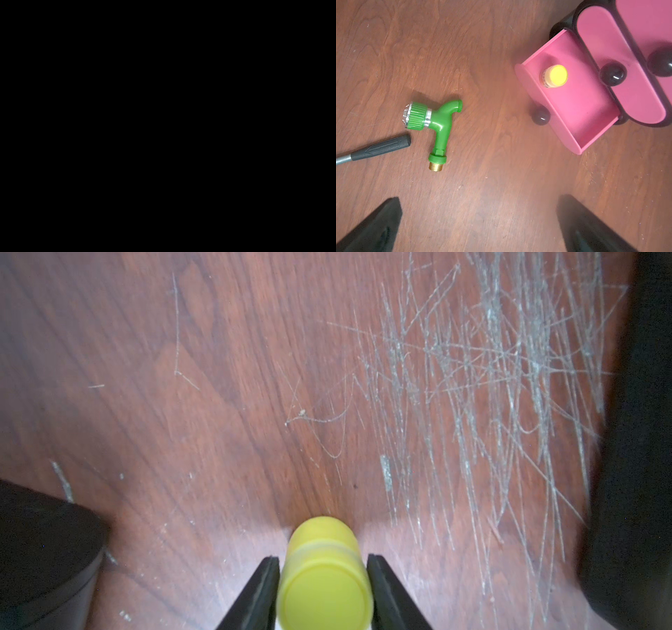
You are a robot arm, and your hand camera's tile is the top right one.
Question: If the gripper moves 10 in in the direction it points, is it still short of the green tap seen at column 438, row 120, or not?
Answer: No

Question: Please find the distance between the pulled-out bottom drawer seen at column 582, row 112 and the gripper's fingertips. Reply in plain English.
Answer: 11.6 in.

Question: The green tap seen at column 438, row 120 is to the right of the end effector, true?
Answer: No

